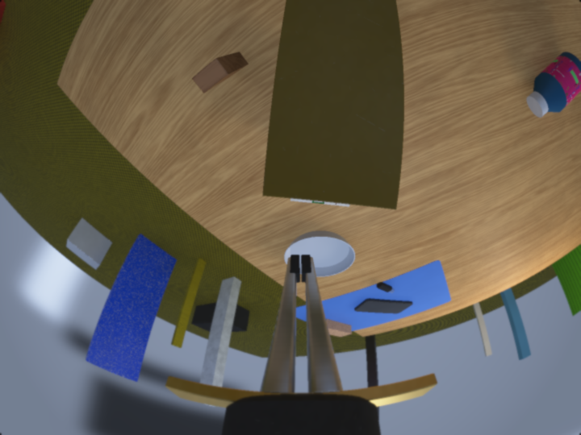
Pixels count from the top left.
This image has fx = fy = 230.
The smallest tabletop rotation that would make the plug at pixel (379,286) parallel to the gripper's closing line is 37°.
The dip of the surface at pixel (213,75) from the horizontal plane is 0°.
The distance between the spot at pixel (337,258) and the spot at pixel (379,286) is 14.6 cm.
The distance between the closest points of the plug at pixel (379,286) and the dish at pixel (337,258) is 12.5 cm.
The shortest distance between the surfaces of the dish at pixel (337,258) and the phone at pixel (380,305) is 18.6 cm.
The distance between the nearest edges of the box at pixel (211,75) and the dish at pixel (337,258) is 23.4 cm.
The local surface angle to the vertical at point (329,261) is 89°.
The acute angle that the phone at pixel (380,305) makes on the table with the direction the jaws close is 16°.
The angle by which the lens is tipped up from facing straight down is 46°.
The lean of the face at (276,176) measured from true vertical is 54°.
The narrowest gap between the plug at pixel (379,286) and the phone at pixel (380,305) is 5.4 cm.
